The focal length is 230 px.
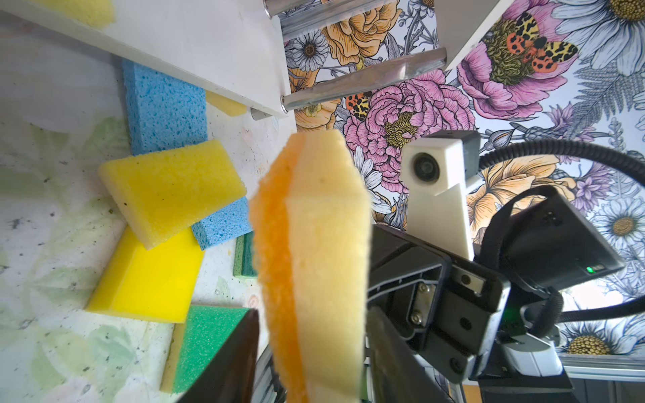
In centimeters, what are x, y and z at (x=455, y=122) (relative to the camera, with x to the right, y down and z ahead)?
(39.8, -19.3, 64.5)

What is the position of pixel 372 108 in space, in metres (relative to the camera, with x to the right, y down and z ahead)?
(0.176, -0.252, 0.703)

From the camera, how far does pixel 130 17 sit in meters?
0.160

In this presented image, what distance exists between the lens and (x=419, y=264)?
0.464ft

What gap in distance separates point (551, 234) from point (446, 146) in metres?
0.112

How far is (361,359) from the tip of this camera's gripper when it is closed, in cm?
2.7

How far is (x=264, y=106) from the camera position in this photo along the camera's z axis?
1.142 feet

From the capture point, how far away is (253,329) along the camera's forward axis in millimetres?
84

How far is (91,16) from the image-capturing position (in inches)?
5.05

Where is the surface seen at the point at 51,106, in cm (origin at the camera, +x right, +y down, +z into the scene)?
(-19.1, -6.0, 16.3)

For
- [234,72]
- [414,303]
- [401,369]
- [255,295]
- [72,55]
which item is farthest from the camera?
[255,295]

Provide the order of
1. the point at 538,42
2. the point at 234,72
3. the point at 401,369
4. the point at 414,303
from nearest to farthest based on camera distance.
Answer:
the point at 401,369
the point at 414,303
the point at 234,72
the point at 538,42

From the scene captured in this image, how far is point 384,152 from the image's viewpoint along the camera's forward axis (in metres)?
0.704

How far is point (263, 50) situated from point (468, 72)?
57.5 centimetres

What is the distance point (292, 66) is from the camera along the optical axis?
76.3cm

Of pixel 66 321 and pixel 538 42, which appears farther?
pixel 538 42

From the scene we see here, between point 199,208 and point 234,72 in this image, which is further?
point 234,72

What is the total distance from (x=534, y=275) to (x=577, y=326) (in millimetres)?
742

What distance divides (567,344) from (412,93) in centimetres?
77.3

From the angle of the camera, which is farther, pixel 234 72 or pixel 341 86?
pixel 341 86

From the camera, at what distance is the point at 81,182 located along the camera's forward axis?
0.174m

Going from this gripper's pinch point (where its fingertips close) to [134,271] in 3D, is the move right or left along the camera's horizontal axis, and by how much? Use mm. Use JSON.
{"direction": "left", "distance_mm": 142}

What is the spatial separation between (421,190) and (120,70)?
283 mm

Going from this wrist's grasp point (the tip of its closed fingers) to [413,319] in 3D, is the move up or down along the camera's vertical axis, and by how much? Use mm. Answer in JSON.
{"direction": "down", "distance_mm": 27}

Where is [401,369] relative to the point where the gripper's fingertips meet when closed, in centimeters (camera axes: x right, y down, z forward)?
(2.5, -0.2, -2.8)

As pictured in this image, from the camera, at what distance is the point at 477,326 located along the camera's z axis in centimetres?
14.1
